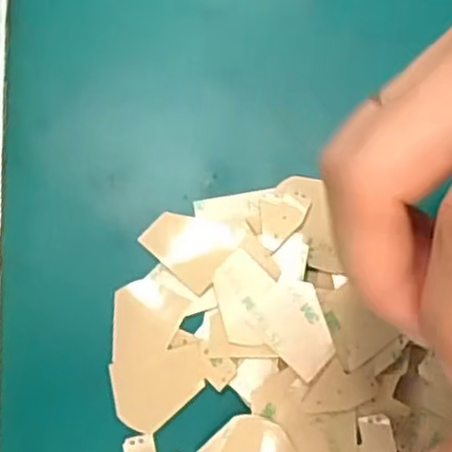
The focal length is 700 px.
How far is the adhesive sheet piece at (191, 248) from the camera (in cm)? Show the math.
Edges: (141, 234), (211, 284)
Physical span ≈ 2.9 cm
Span in pixels = √((211 - 141)² + (284 - 234)²) = 86 px
Depth = focal length × physical span / span in pixels = 700 × 2.9 / 86 = 23.6 cm
